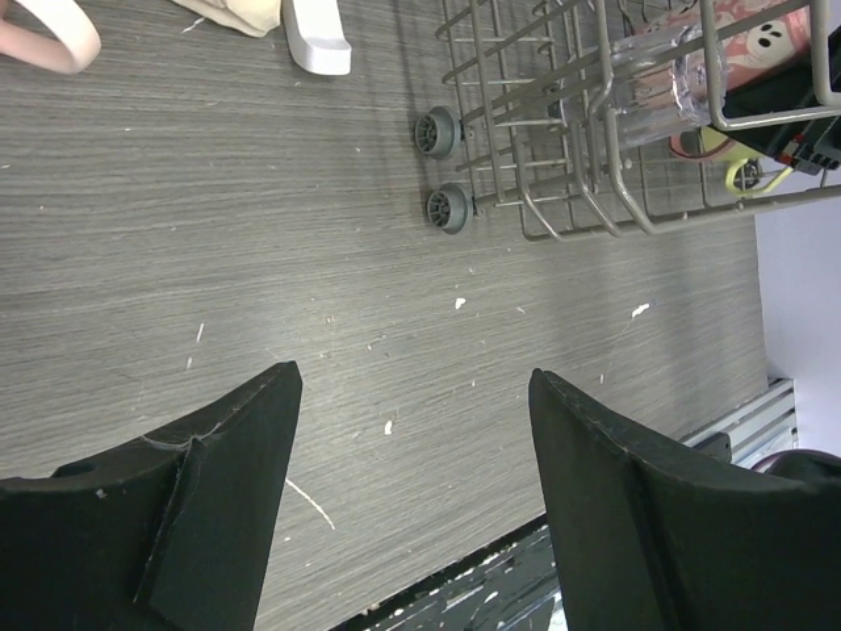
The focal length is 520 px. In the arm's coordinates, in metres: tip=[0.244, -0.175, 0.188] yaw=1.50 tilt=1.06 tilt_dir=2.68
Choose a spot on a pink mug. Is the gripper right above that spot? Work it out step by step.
Pink mug: at (68, 53)
Spot straight below the gripper: (242, 360)
Offset right in the image ~ -0.088 m
Offset up in the image ~ 0.119 m
Image right, in the arm's axes = (cos(yaw), sin(yaw)) = (cos(1.50), sin(1.50)) = (0.071, 0.997)
Image up, in the arm's axes = (-sin(yaw), cos(yaw)) = (-0.997, 0.071)
Move = offset right * image right + offset up * image up = -0.088 * (0.071, 0.997) + 0.119 * (-0.997, 0.071) = (-0.125, -0.079) m
New position = tip + move = (0.244, -0.175) + (-0.125, -0.079) = (0.119, -0.254) m
Length of the move = sqrt((-0.125)**2 + (-0.079)**2) = 0.148 m
Lined up (within 0.02 m)? 0.148 >= 0.02, so no
